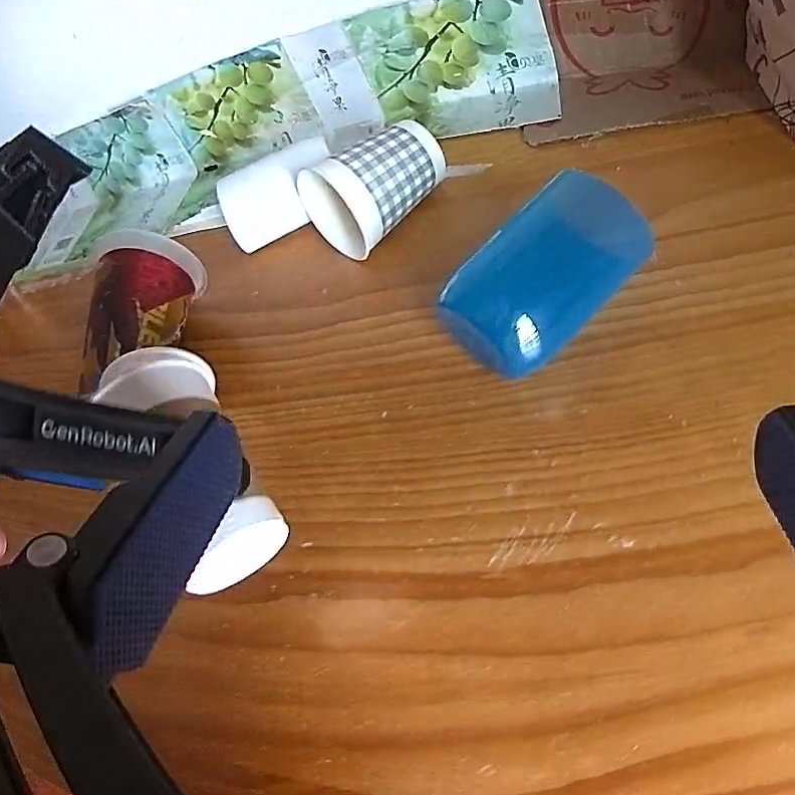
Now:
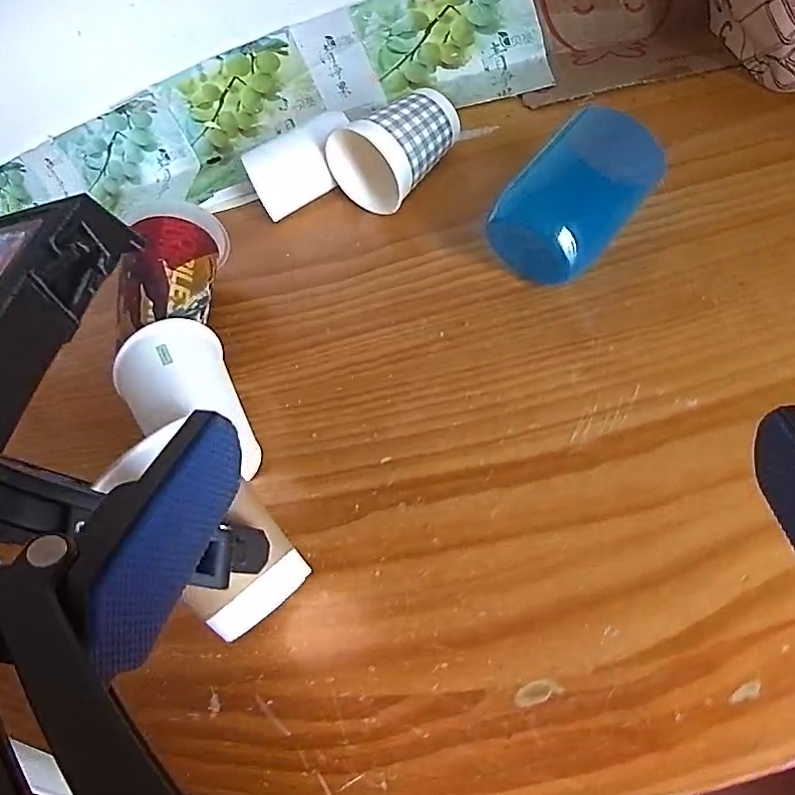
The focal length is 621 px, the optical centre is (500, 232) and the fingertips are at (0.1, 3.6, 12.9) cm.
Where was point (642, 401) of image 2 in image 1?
[575, 532]
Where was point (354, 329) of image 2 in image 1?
[303, 392]
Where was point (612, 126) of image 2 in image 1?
[591, 200]
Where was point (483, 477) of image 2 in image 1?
[395, 583]
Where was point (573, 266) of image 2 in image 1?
[531, 358]
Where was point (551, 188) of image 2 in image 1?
[512, 267]
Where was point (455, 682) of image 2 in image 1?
[336, 778]
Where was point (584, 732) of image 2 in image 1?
out of view
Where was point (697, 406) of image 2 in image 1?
[633, 548]
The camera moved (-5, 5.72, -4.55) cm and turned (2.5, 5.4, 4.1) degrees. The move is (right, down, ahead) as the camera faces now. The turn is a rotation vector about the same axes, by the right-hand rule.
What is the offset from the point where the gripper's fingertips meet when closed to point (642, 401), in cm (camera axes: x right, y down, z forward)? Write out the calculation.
Same point in image 1: (575, 532)
Lens distortion: too large to triangulate
Depth by eye ≈ 28.8 cm
Right of the camera ≈ 6.9 cm
Down from the camera ≈ 8.2 cm
From the fingertips = (right, down, depth) - fingertips = (6.9, 8.2, 28.8) - (0.1, 3.6, 12.9) = (6.8, 4.6, 15.9) cm
Would the fingertips close on that exact spot? no
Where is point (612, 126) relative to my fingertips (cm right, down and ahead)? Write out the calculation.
Same point in image 1: (591, 200)
Lens distortion: small
Corrected for the turn = (591, 200) rotated by (-2.5, -5.4, -4.1) degrees = (530, 223)
Parallax in y = 223 - 126 = 97 px
Pixels from centre = 223 - 232 = -9 px
Depth = (focal length · move down - pixels from centre · move ahead) / parallax = (621 · 5.72 - (-9) · (-4.55)) / 97 = (3552.12 - 40.95) / 97 = 3511.17 / 97 = 36.2 cm
Right of the camera ≈ 6.7 cm
Down from the camera ≈ -6.3 cm
From the fingertips = (right, down, depth) - fingertips = (6.7, -6.3, 36.2) - (0.1, 3.6, 12.9) = (6.6, -9.9, 23.3) cm
Would the fingertips close on that exact spot? no
